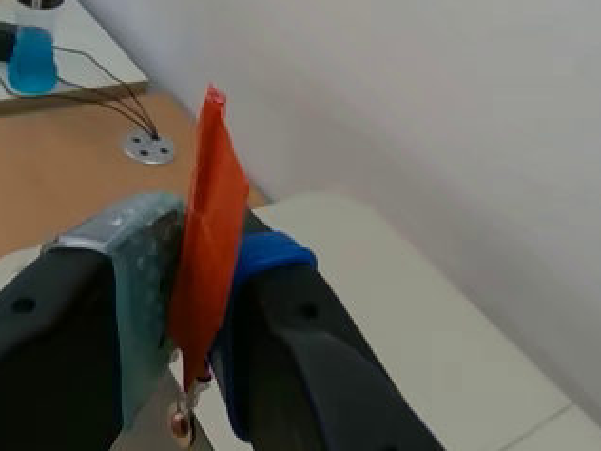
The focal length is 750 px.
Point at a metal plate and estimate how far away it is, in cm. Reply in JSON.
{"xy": [149, 151], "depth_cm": 104.9}
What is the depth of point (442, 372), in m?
0.563
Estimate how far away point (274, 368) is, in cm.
8.9
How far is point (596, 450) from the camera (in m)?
0.541
